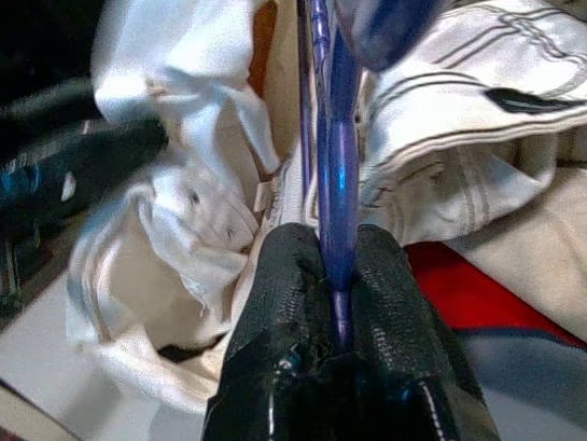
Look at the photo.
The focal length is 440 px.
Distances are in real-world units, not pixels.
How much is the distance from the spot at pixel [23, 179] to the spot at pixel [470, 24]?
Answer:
The spot at pixel [470, 24] lies at a distance from the spot at pixel [23, 179] of about 0.220 m.
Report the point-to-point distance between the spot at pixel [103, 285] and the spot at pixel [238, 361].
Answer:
The estimated distance from the spot at pixel [238, 361] to the spot at pixel [103, 285] is 0.159 m.
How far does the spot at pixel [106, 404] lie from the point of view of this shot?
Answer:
From the lens, the spot at pixel [106, 404] is about 0.355 m away.
